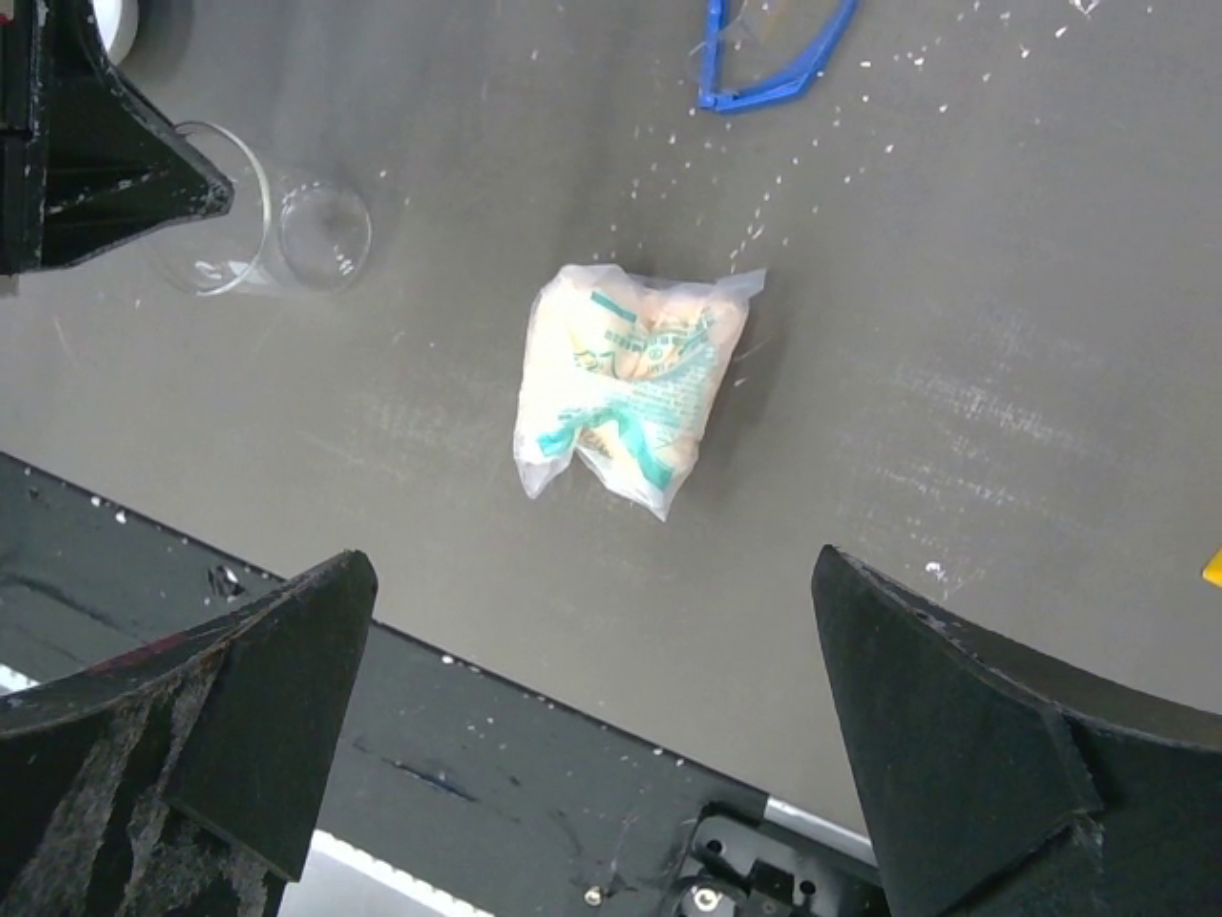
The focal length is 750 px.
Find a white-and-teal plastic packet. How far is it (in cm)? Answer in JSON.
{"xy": [631, 352], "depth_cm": 27.3}
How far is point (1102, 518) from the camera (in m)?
0.264
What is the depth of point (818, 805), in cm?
30.8
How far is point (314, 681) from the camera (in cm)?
11.8
